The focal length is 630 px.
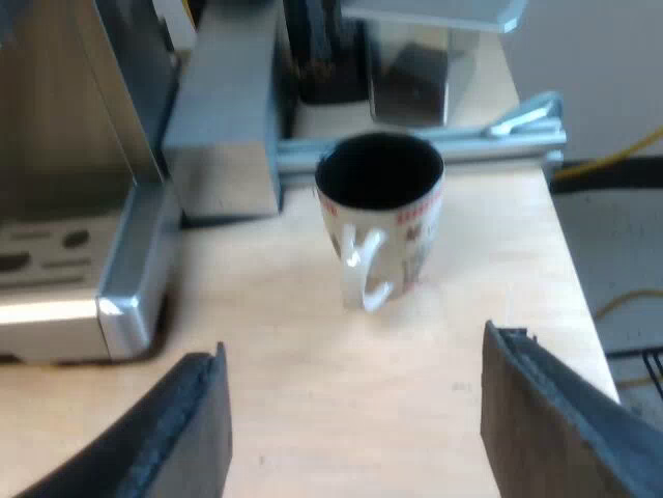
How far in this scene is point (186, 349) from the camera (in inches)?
17.40

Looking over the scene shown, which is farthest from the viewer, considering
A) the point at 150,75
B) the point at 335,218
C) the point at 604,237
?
the point at 604,237

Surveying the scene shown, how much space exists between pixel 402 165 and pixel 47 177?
0.27 m

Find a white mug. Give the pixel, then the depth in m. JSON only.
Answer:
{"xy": [382, 212], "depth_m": 0.374}

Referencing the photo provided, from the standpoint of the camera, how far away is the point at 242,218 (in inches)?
20.90

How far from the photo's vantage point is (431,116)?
0.58 m

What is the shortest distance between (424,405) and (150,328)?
0.608 ft

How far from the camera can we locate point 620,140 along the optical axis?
151.2 centimetres

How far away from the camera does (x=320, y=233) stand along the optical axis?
51.1cm

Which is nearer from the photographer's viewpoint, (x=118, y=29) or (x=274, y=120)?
(x=118, y=29)

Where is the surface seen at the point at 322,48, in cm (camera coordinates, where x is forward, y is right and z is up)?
(58.7, -1.7, 19.6)

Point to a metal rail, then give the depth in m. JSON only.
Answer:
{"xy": [488, 135], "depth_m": 0.529}

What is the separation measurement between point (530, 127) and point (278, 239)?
0.23m

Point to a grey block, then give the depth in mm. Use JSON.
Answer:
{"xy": [223, 114], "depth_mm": 499}

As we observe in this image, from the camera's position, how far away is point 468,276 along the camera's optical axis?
46.3 centimetres

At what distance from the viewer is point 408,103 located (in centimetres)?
57.9

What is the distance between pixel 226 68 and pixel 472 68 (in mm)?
253

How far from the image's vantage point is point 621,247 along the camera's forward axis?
1550mm

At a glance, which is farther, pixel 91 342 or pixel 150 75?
pixel 150 75

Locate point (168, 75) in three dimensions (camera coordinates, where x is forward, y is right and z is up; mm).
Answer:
(544, -147, 158)
